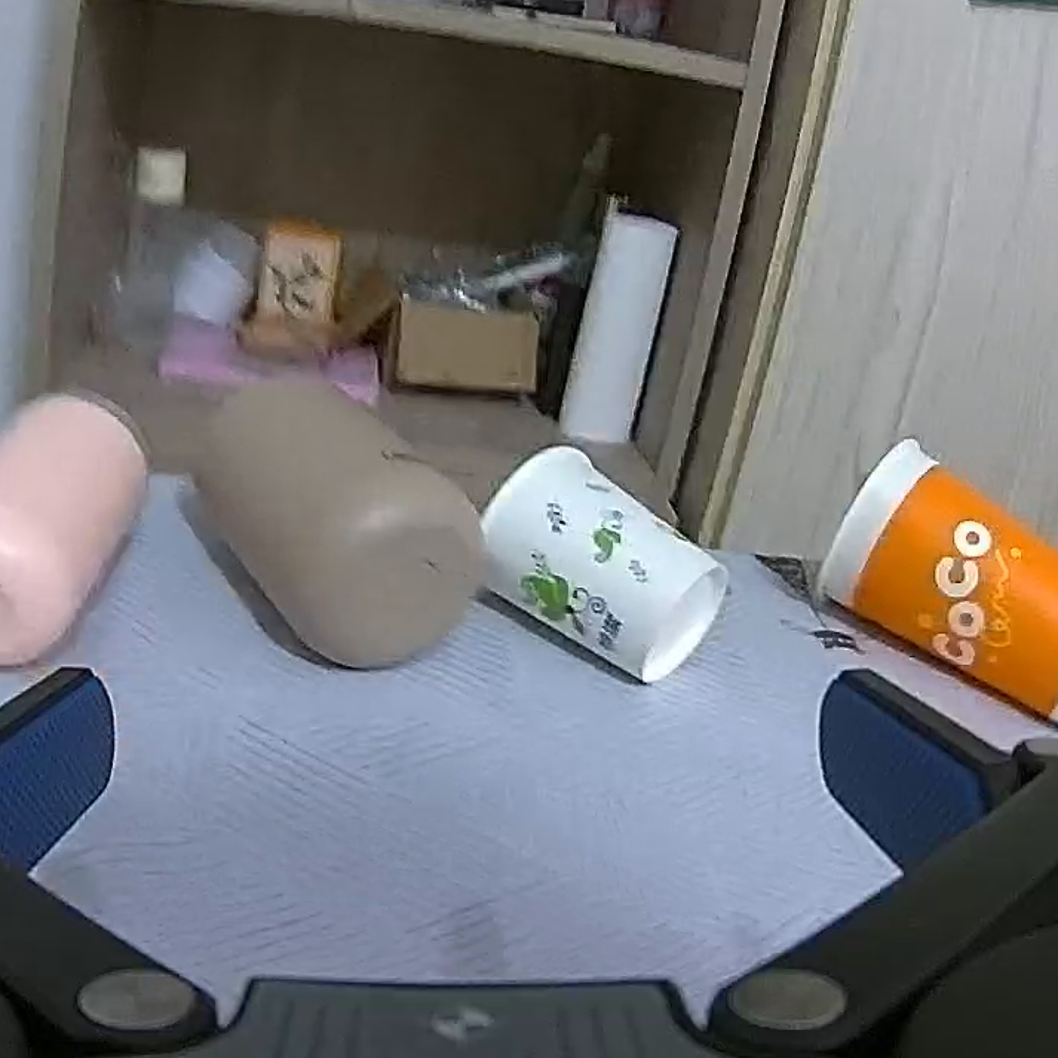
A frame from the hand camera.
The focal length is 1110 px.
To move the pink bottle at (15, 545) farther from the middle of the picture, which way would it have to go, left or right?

Left

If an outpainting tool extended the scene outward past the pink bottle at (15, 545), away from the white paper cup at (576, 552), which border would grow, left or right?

Left

